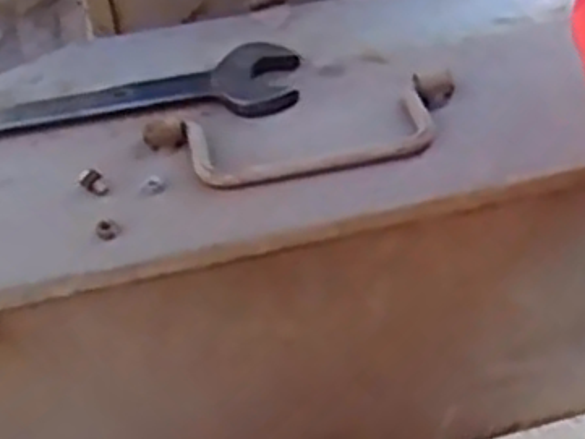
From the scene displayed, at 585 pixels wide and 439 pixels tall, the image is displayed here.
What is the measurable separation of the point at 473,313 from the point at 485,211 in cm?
6.4

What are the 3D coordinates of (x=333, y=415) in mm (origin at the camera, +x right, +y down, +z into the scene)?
(20, 96, 479)

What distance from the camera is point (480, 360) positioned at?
0.479m

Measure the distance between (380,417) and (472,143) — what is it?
0.150 m

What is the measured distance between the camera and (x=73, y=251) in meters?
0.391

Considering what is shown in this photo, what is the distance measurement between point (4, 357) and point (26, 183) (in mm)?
74

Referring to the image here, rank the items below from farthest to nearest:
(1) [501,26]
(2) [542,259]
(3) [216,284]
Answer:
(1) [501,26]
(2) [542,259]
(3) [216,284]

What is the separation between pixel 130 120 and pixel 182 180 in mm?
49

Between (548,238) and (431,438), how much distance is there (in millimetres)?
138

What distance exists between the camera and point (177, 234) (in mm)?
392

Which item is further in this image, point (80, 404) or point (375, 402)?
point (375, 402)

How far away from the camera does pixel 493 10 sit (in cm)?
49.5

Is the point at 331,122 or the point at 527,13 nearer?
the point at 331,122

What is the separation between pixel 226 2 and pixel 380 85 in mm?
146

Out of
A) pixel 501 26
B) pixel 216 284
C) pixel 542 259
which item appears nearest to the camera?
pixel 216 284

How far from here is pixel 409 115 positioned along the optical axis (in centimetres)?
43.8

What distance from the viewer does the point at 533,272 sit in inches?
17.54

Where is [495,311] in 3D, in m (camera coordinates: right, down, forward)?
(0.095, 0.043, 0.458)

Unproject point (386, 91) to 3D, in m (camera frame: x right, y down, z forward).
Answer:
(0.043, -0.058, 0.452)

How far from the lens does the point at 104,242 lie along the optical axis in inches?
15.43

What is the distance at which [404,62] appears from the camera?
1.534 ft

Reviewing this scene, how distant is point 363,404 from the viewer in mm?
477
